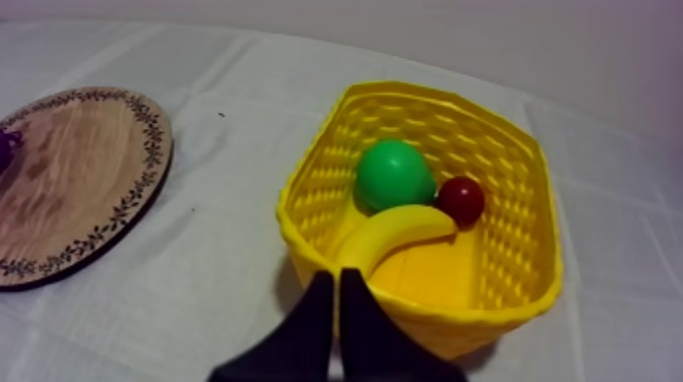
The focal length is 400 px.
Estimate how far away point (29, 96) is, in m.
0.43
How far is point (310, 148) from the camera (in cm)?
25.7
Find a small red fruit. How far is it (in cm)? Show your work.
Position in the image: (458, 202)
Endpoints: (448, 215), (477, 183)
Apparent span = √((477 - 448)² + (215 - 183)²) = 43 px
Actual span ≈ 4.1 cm
Distance from the camera = focal length · actual span / apparent span = 400 · 4.1 / 43 = 38.1 cm
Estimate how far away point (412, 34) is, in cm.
61.0
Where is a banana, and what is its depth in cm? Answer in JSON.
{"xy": [411, 223], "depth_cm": 33.3}
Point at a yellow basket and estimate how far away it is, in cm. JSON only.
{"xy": [471, 143], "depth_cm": 36.6}
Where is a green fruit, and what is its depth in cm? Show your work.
Position in the image: (394, 181)
Endpoints: (357, 179), (428, 169)
Apparent span = √((428 - 357)² + (179 - 169)²) = 72 px
Actual span ≈ 6.6 cm
Distance from the camera = focal length · actual span / apparent span = 400 · 6.6 / 72 = 36.7 cm
